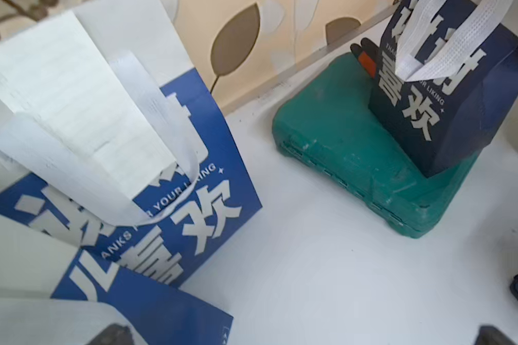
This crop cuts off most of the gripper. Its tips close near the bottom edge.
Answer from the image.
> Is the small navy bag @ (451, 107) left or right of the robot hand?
right
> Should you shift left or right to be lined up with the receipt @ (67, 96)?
left
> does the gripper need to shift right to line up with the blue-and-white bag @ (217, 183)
nope
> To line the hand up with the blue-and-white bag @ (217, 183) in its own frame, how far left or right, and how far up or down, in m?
0.089 m left / 0.103 m down
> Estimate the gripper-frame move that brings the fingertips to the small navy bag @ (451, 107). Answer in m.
0.138 m right / 0.024 m down / 0.238 m forward
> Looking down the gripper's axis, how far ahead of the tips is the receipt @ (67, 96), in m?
0.180 m
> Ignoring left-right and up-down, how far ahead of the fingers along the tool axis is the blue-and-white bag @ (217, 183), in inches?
9.5 in
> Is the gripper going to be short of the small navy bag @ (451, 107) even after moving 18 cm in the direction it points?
yep
